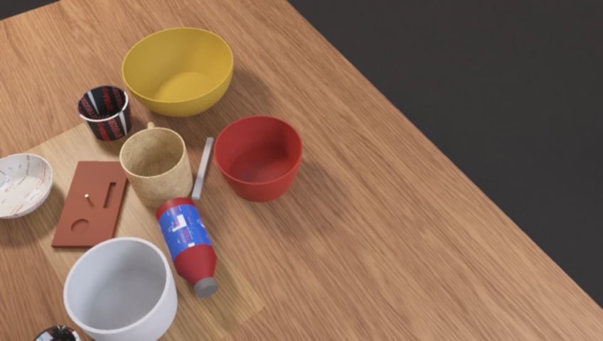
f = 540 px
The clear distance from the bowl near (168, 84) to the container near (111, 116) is 7 mm.
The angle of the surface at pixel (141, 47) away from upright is 7°.
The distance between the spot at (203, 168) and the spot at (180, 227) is 155 mm.
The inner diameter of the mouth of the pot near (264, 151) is 133 mm.
